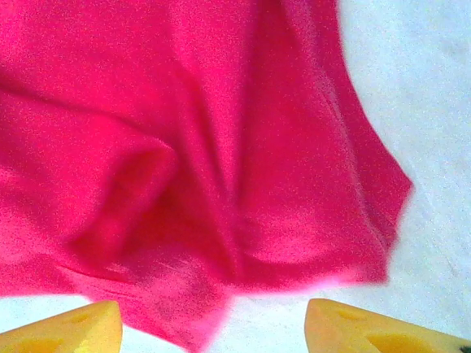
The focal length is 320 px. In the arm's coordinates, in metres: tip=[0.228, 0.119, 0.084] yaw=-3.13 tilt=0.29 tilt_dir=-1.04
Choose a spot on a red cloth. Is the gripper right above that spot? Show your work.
Red cloth: pixel (166, 159)
Spot straight below the gripper: (231, 237)
Error right in the image: about -0.033 m
Error up in the image: about 0.040 m
Image right, in the arm's axes = (cos(yaw), sin(yaw)) = (cos(-3.13), sin(-3.13)) = (-1.000, -0.012)
Image up, in the arm's axes = (-sin(yaw), cos(yaw)) = (0.012, -1.000)
Move = error right * image right + error up * image up = -0.033 * (-1.000, -0.012) + 0.040 * (0.012, -1.000) = (0.033, -0.040) m
Target = tip + move = (0.228, 0.119) + (0.033, -0.040) = (0.261, 0.079) m
Length of the move = sqrt(0.033^2 + (-0.040)^2) = 0.052 m
Lined up (within 0.02 m)? 0.052 >= 0.02, so no
